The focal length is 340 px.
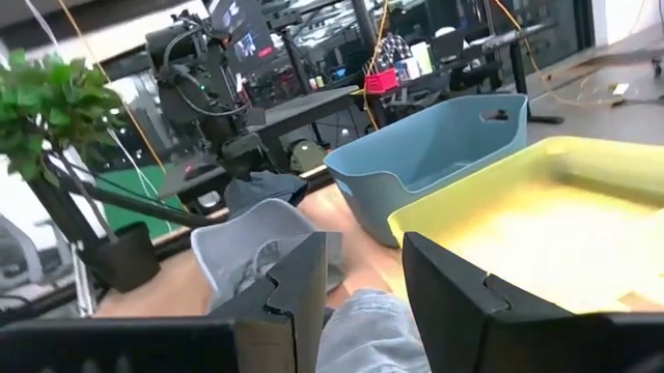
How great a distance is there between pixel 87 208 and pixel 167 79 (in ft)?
1.334

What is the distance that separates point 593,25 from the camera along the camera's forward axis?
445.0 cm

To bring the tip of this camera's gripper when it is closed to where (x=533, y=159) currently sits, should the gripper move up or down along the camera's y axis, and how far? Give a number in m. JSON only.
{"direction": "up", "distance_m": 0.054}

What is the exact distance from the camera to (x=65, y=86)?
20.00 inches

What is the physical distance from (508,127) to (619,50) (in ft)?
16.972

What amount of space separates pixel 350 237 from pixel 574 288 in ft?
0.984

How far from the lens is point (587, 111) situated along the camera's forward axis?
293.4 cm

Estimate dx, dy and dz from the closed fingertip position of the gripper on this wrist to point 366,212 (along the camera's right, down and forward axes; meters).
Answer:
(0.029, 0.016, 0.342)

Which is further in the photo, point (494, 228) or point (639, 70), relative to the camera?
point (639, 70)

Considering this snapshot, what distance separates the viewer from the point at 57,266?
2.758 meters

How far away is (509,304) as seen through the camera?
0.061 m

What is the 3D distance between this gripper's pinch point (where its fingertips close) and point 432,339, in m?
0.035

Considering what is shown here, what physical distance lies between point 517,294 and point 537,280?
299mm

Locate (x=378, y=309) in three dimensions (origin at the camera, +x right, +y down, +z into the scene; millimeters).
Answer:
(31, 93, 255)

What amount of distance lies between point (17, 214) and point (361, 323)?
11.928 feet

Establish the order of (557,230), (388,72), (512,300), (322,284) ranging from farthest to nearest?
(388,72) → (557,230) → (322,284) → (512,300)

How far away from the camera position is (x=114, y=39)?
11.521 feet

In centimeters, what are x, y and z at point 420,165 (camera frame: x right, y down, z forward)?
(15.3, -4.1, 62.0)

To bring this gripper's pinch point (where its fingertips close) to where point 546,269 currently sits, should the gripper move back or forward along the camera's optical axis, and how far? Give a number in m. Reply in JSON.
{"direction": "forward", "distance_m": 0.211}

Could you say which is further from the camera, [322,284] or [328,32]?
[328,32]

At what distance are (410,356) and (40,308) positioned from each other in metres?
0.831

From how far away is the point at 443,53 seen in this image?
294.8 centimetres

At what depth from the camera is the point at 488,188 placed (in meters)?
0.419

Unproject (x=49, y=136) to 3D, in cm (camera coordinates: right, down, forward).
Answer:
(-44.9, -8.0, 51.7)

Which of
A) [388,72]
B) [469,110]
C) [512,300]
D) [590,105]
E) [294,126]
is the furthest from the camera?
[590,105]

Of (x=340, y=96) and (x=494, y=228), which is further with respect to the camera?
(x=340, y=96)

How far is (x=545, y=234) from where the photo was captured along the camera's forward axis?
0.364 m
